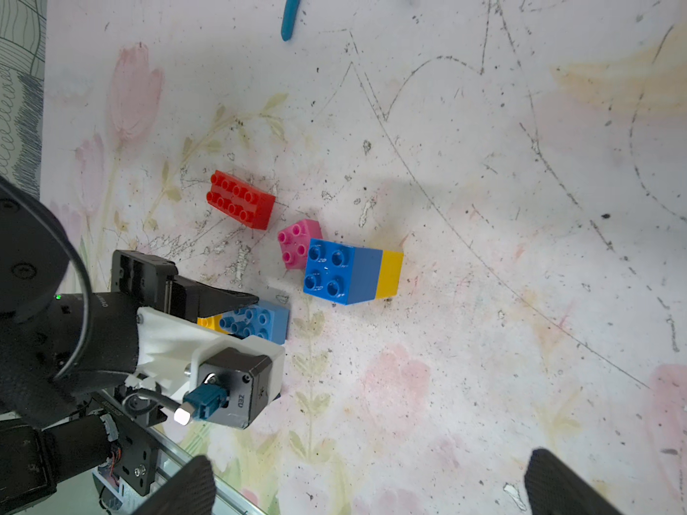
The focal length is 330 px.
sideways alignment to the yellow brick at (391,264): 0.6 inches to the right
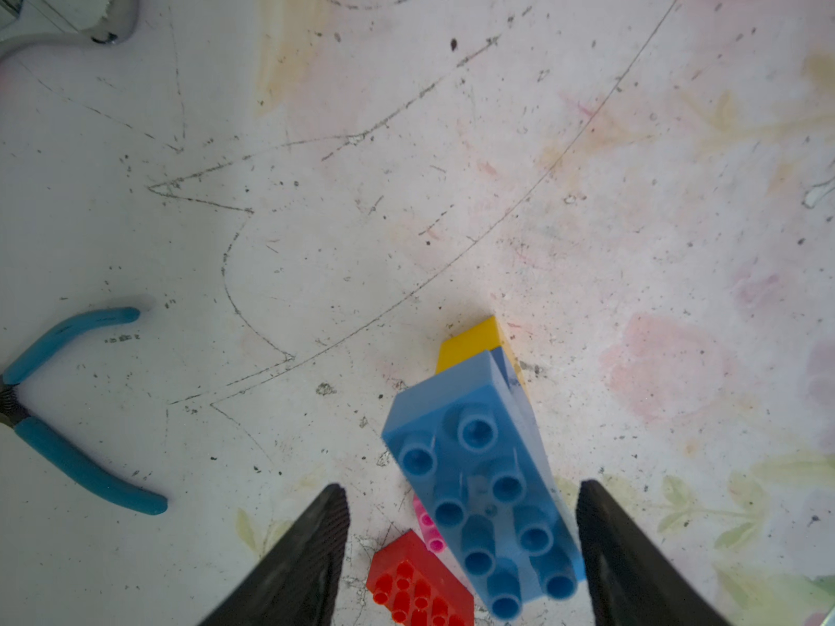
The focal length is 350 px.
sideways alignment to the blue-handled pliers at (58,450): 8.9 inches to the left
